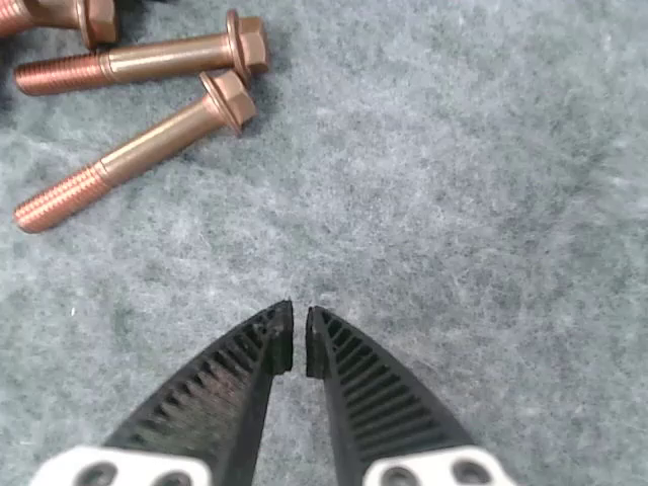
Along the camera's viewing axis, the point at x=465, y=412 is 0.135 m out.
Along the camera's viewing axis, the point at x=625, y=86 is 0.149 m out.
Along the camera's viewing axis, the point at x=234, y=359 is 0.104 m out.
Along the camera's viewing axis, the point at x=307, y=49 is 0.145 m out.
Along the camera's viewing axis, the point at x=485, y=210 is 0.143 m out.
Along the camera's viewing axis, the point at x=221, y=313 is 0.135 m out.
